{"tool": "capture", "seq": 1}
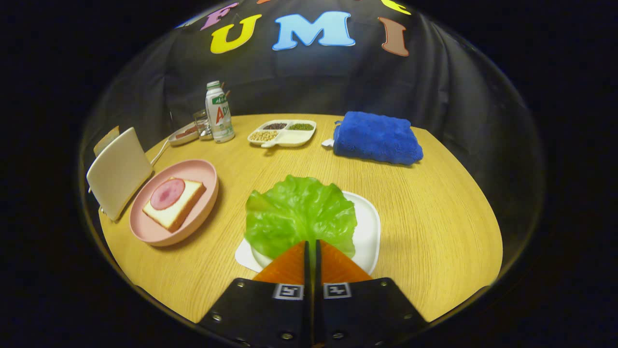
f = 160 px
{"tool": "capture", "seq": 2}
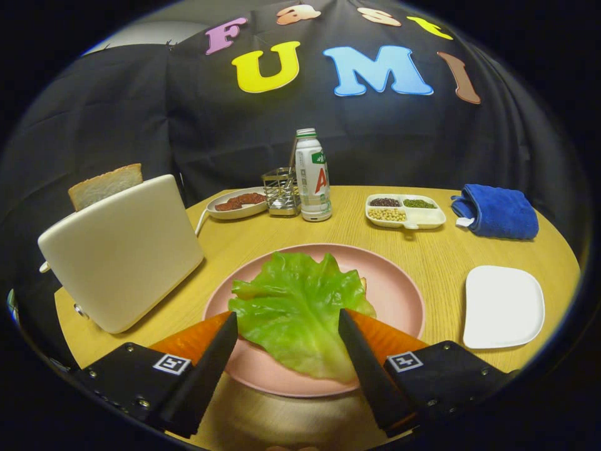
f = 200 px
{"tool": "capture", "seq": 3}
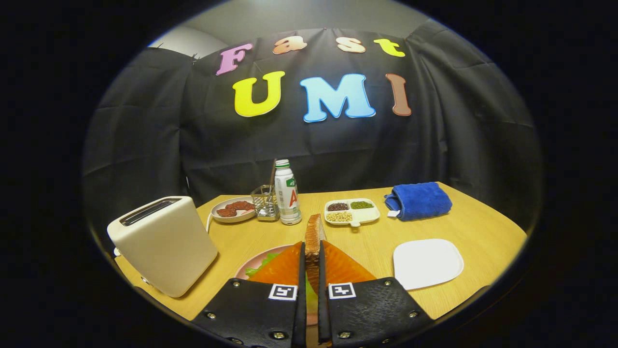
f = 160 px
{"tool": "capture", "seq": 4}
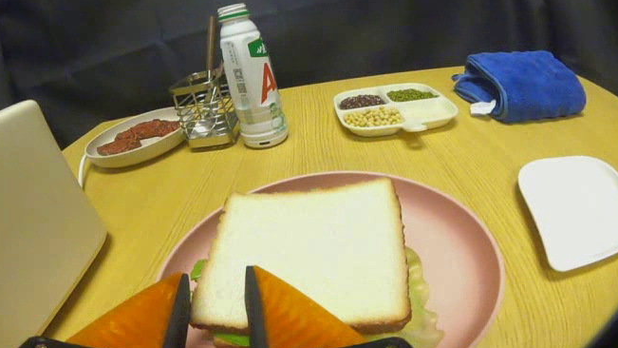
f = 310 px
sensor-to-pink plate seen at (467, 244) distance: 18.3 cm.
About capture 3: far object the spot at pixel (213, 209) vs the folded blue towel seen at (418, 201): The spot at pixel (213, 209).
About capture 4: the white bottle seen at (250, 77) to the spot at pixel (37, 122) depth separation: 18.6 cm.
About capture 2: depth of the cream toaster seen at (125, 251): 17.0 cm.
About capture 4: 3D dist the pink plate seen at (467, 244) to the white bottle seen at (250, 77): 30.6 cm.
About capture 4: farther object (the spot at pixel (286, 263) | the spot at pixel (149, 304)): The spot at pixel (286, 263).
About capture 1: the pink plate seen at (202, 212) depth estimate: 16.1 cm.
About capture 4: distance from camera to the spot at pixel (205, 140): 41.7 cm.
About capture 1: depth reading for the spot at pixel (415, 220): 17.9 cm.
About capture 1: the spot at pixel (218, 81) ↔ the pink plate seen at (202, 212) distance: 38.8 cm.
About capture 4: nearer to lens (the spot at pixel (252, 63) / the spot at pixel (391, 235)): The spot at pixel (391, 235).
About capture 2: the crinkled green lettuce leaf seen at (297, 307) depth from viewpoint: 16.1 cm.
